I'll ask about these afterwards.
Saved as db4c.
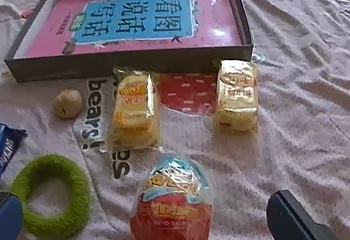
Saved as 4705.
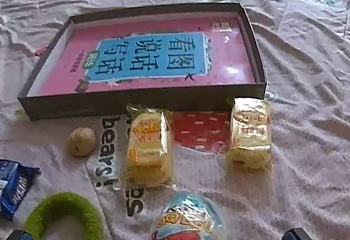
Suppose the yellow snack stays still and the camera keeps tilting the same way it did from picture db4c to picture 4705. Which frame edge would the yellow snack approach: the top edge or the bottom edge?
the bottom edge
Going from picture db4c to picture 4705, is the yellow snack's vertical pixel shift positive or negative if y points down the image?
positive
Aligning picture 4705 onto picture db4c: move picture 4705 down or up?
up
